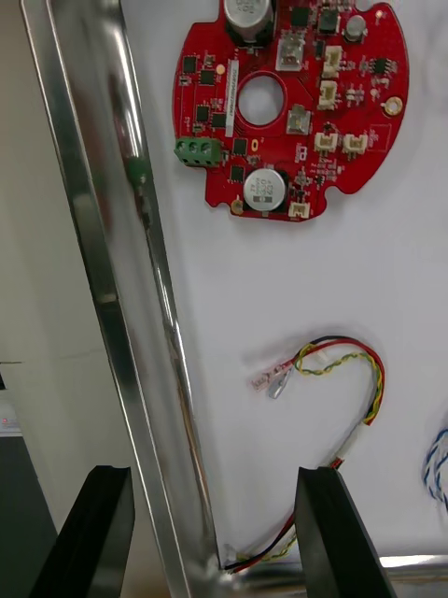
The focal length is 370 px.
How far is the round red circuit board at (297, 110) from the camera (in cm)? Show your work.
True size ≈ 9.0 cm
Opposite edges: (172, 110), (404, 110)
Size in the image = 404 − 172 = 232 px
Distance = focal length × true size ÷ size in the image = 370 × 9.0 ÷ 232 = 14.4 cm
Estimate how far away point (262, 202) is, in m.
0.138
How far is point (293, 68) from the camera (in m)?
0.138
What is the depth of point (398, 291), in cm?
16.9
